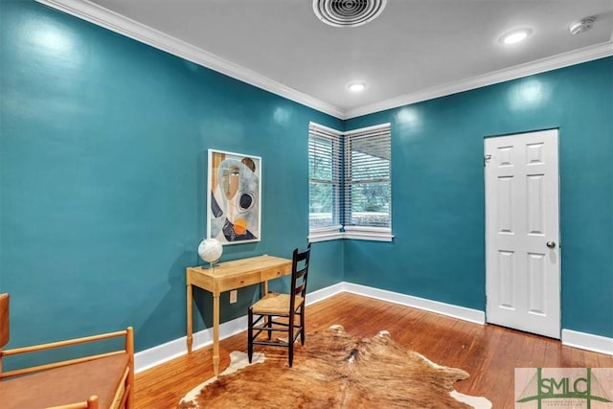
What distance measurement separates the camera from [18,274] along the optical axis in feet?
5.53

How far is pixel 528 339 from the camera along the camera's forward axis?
267 cm

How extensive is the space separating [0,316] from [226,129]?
2.04 metres

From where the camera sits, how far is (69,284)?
186 centimetres

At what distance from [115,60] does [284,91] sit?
5.73 feet

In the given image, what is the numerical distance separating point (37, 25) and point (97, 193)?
1.12 meters

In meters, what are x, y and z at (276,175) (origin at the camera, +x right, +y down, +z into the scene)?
(-0.36, -0.34, 3.24)

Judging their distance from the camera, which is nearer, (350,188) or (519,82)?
(519,82)

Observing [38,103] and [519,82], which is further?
[519,82]

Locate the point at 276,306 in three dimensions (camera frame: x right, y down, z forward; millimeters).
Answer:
(-260, 882, 2338)

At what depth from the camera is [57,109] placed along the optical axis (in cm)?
182

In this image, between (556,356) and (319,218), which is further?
(319,218)

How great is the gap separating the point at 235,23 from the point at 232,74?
70 centimetres

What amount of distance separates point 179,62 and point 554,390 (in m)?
3.92

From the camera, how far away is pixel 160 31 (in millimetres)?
2232

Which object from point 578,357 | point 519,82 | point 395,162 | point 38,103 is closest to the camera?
point 38,103

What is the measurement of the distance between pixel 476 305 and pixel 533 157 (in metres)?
1.69

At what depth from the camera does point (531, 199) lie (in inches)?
110

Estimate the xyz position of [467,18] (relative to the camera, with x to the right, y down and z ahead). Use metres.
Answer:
(1.22, -1.41, 2.06)

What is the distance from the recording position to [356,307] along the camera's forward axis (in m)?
3.53

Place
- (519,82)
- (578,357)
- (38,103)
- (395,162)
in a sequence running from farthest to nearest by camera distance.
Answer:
1. (395,162)
2. (519,82)
3. (578,357)
4. (38,103)

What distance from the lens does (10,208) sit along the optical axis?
166 cm

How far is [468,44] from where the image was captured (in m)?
2.41
